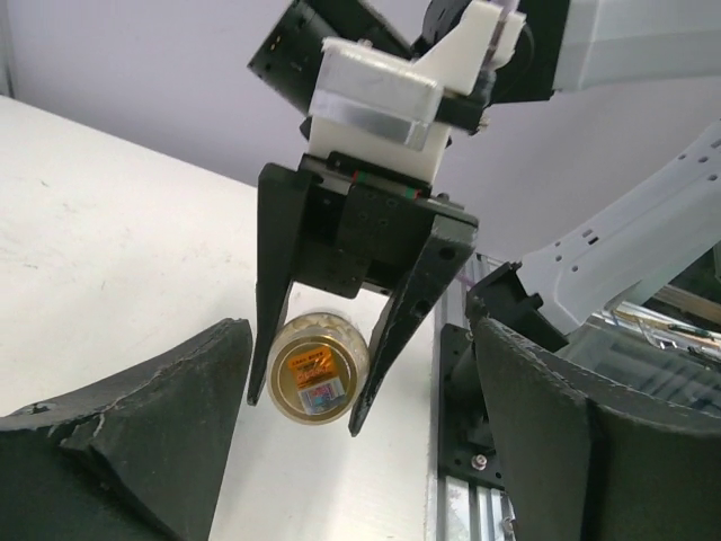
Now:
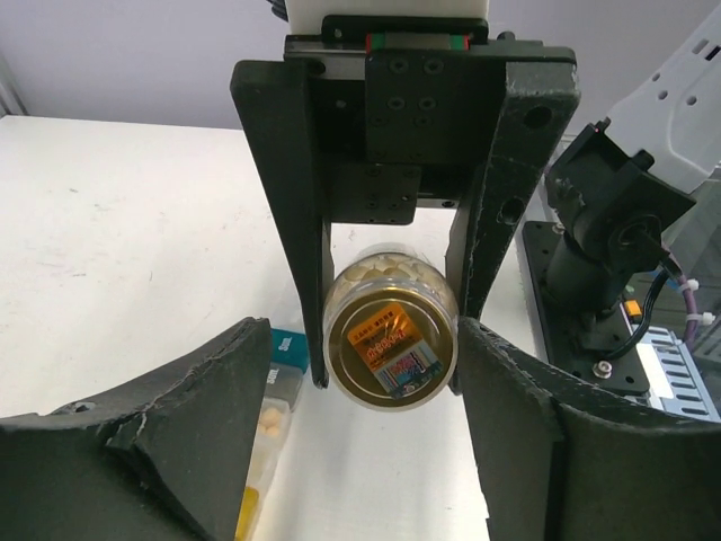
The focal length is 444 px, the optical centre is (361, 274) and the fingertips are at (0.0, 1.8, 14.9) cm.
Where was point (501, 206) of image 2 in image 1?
[415, 303]
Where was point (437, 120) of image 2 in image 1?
[387, 234]
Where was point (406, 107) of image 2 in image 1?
[368, 220]
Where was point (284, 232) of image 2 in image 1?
[261, 280]
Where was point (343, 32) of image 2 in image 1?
[340, 163]
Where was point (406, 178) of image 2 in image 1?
[357, 265]
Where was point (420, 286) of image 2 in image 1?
[348, 343]
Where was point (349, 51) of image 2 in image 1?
[342, 175]
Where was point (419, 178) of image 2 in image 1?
[367, 268]
